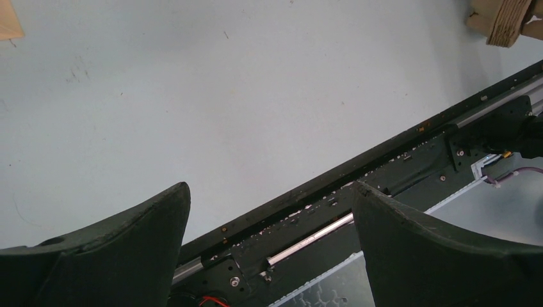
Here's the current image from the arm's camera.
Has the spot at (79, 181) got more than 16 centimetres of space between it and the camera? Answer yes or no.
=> yes
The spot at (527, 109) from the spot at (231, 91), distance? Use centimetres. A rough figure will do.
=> 56
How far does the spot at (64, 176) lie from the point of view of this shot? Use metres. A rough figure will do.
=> 0.34
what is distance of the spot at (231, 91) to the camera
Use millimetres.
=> 377
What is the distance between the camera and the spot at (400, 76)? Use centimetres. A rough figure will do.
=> 45
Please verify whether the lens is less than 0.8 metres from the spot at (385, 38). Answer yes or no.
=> yes
